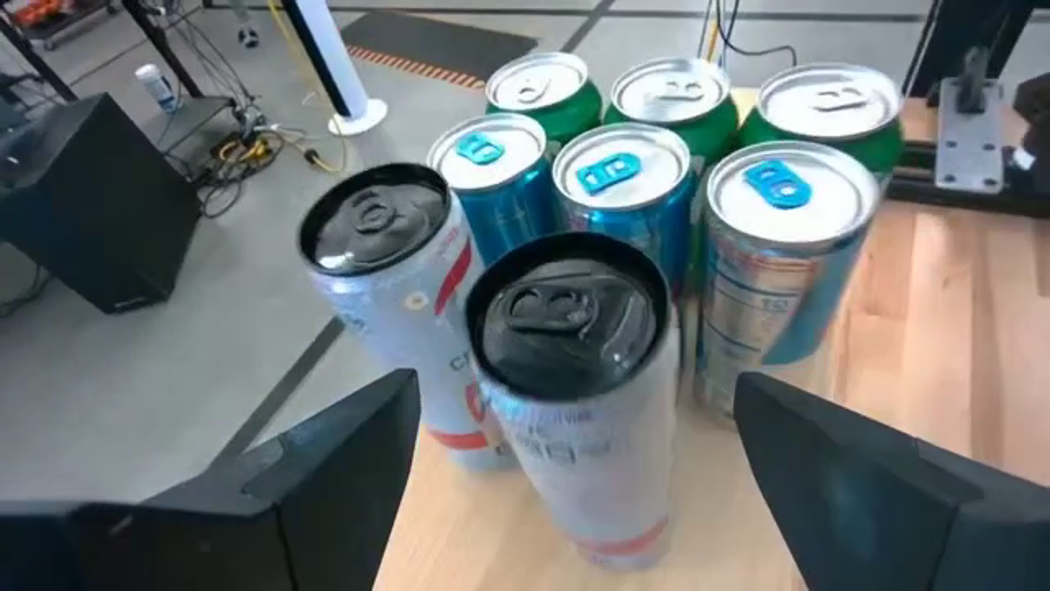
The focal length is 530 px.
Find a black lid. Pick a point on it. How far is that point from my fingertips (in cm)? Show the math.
Where the fingertips would meet: pixel (578, 394), depth ≈ 11.0 cm
Black lid: pixel (373, 220), depth ≈ 17.7 cm
Ahead = object depth - fingertip depth = 17.7 - 11.0 = 6.7 cm
Right of the fingertips ≈ -6.2 cm
Down from the fingertips ≈ -4.6 cm
Total distance = sqrt(ahead^2 + right^2 + down^2) = sqrt(6.7^2 + (-6.2)^2 + (-4.6)^2) = 10.2 cm
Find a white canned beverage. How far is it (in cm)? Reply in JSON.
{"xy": [388, 248], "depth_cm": 16.8}
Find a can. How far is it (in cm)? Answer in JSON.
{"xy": [570, 311], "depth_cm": 14.3}
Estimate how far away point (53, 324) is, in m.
2.066
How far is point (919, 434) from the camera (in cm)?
38.5
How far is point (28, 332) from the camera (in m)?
2.065
